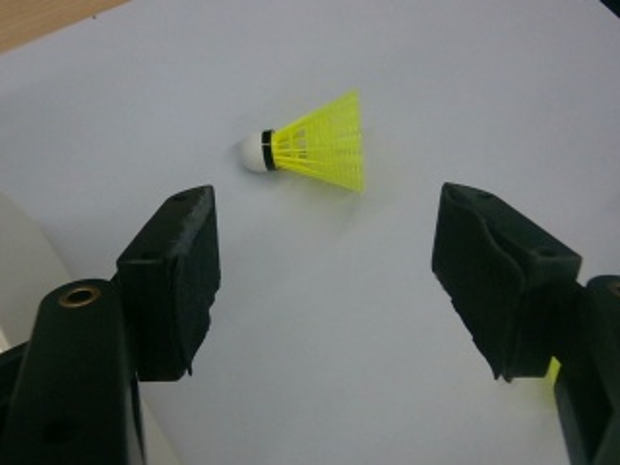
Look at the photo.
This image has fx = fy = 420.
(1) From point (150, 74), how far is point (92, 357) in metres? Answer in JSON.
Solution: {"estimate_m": 0.29}
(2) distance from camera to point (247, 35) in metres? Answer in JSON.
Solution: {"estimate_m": 0.33}
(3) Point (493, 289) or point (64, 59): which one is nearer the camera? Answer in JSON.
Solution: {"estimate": "point (493, 289)"}
